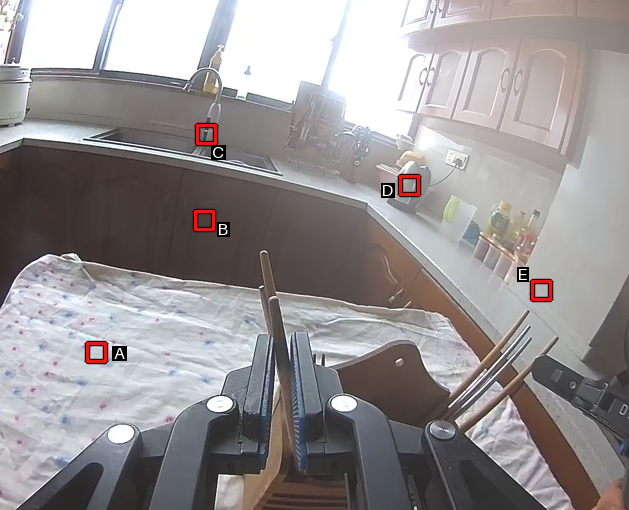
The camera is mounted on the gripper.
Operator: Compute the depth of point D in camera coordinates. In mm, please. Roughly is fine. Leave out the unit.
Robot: 1355
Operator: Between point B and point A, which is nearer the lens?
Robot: point A
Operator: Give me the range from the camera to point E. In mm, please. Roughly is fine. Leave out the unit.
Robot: 799
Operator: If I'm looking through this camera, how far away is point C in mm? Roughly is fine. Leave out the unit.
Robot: 1373
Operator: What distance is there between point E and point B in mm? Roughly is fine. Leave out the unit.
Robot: 1183
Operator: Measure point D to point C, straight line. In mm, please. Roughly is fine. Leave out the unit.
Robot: 954
